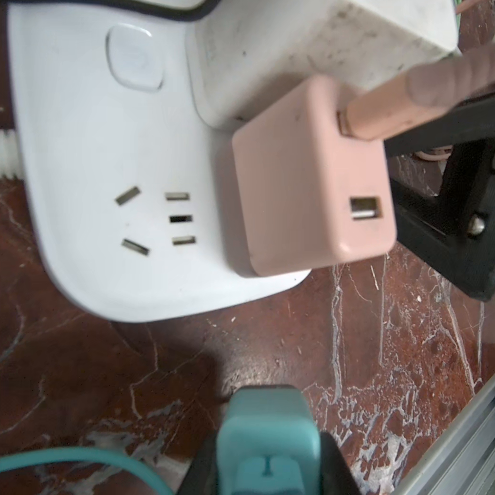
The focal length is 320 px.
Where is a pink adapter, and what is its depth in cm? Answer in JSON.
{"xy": [313, 183], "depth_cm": 7.2}
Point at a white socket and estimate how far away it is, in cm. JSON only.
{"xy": [114, 183], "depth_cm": 8.8}
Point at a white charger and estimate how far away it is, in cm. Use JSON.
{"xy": [313, 33], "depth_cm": 6.8}
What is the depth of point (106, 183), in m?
0.09
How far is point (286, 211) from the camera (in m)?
0.08
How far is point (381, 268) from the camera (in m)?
0.20
